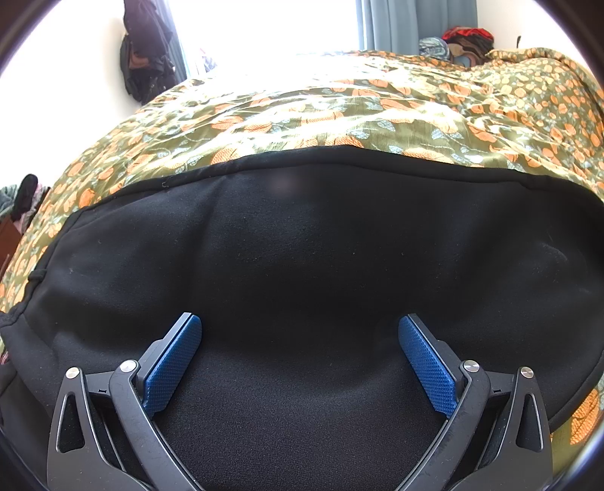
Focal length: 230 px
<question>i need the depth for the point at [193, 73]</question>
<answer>1710 mm, roughly.</answer>
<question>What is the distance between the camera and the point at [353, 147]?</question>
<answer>Approximately 156 mm.</answer>
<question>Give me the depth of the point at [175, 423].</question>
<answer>I'd estimate 66 mm.</answer>
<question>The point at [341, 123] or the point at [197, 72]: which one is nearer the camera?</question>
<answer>The point at [341, 123] is the nearer one.</answer>
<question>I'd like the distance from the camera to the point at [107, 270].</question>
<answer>Close to 124 mm.</answer>
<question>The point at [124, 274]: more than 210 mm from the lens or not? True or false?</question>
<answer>false</answer>
